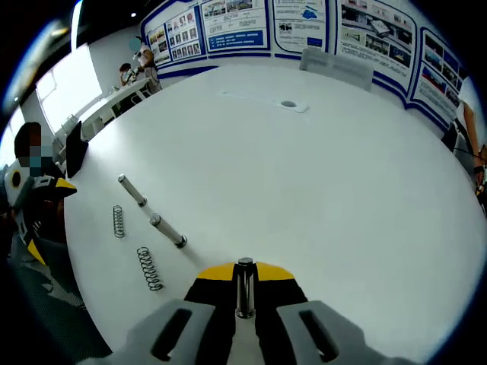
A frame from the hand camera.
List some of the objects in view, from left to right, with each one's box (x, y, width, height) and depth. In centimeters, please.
- metal coil spring: [113, 205, 12, 33], 19.1 cm
- metal coil spring: [136, 247, 28, 43], 14.0 cm

